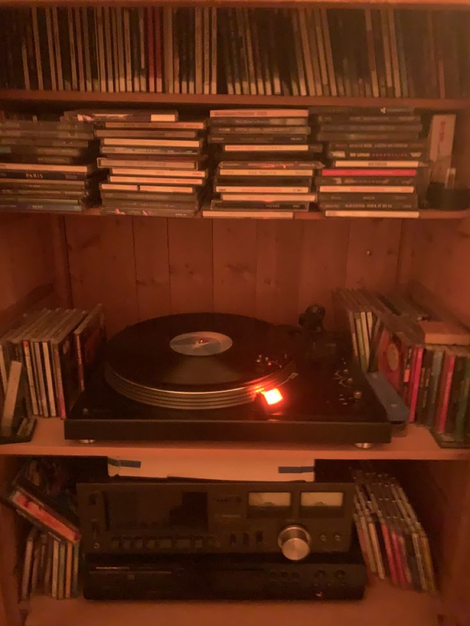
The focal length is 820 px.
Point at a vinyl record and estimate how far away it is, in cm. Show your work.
Pixel: (198, 359)
Endpoints: (106, 364), (290, 354)
Size in pixels = sqrt((290 - 106)^2 + (364 - 354)^2) = 184 px
True size ≈ 28.6 cm
Depth = focal length * true size / size in pixels = 820 * 28.6 / 184 = 127.5 cm
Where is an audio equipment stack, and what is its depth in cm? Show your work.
Pixel: (221, 540)
Endpoints: (83, 535), (356, 543)
Size in pixels = sqrt((356 - 83)^2 + (543 - 535)^2) = 273 px
True size ≈ 43.0 cm
Depth = focal length * true size / size in pixels = 820 * 43.0 / 273 = 129.2 cm
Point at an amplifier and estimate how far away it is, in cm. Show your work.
Pixel: (225, 576)
Endpoints: (83, 578), (364, 576)
Size in pixels = sqrt((364 - 83)^2 + (578 - 576)^2) = 281 px
True size ≈ 44.9 cm
Depth = focal length * true size / size in pixels = 820 * 44.9 / 281 = 131.0 cm
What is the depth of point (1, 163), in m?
1.218
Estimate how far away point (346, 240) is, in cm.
149.0
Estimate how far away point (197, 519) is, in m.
1.281
